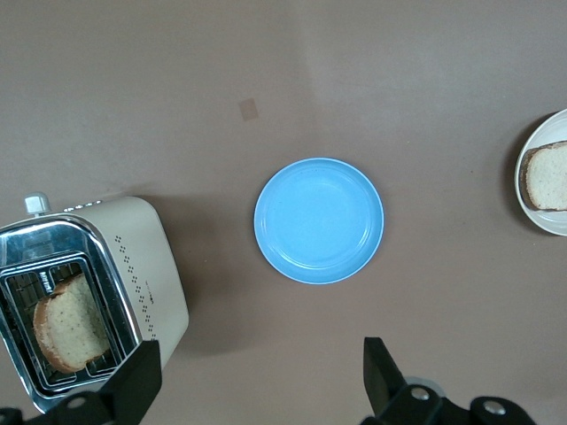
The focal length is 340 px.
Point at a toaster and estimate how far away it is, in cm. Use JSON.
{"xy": [109, 241], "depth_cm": 38.9}
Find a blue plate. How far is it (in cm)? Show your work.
Position in the image: (320, 212)
Opposite edges: (254, 220), (383, 220)
Size in the image = 383 - 254 = 129 px
True size ≈ 19.9 cm
Depth = focal length · true size / size in the image = 340 · 19.9 / 129 = 52.4 cm
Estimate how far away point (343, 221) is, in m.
0.543
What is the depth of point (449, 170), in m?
0.534
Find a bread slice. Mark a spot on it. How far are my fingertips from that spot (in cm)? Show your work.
Where the fingertips would meet: pixel (264, 346), depth ≈ 16.4 cm
Bread slice: pixel (72, 338), depth ≈ 37.1 cm
Forward = object depth - fingertip depth = 37.1 - 16.4 = 20.7 cm
Right of the fingertips ≈ -22.3 cm
Down from the fingertips ≈ 7.1 cm
Distance = √(forward² + right² + down²) = √(20.7² + (-22.3)² + 7.1²) = 31.2 cm
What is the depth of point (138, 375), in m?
0.127
